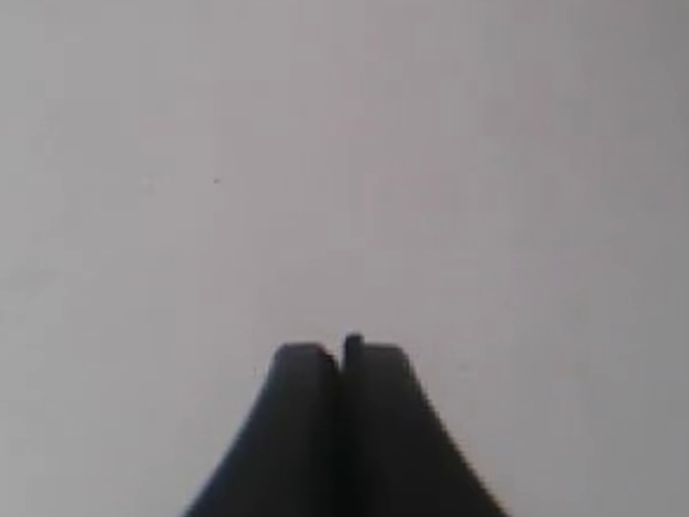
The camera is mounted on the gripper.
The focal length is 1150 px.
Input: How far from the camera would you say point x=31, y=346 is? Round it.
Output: Its depth is about 28 cm.
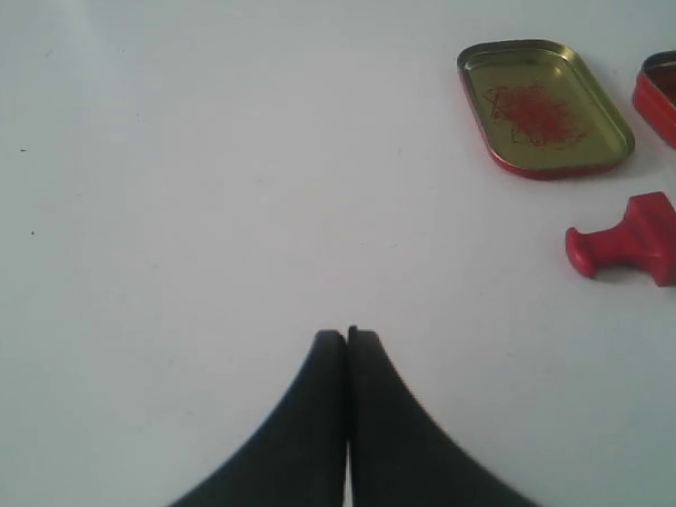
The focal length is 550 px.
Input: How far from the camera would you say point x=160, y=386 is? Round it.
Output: Its depth is about 24 cm.
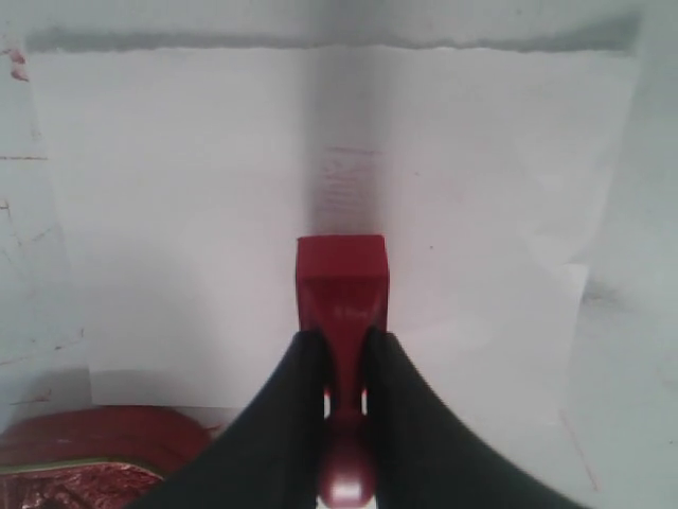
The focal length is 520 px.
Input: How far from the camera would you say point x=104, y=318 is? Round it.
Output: Its depth is about 16 cm.
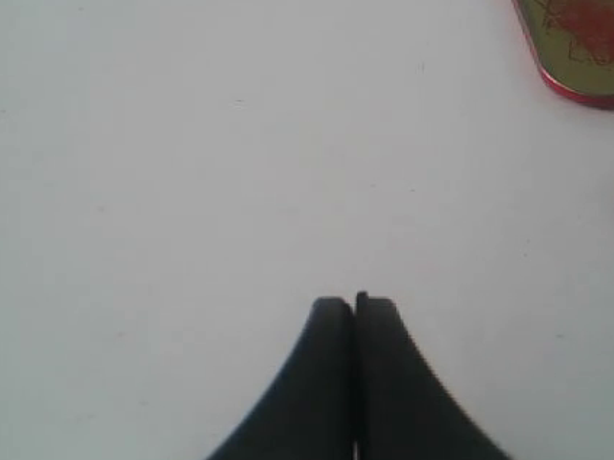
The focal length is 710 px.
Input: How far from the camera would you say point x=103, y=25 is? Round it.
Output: Its depth is about 36 cm.
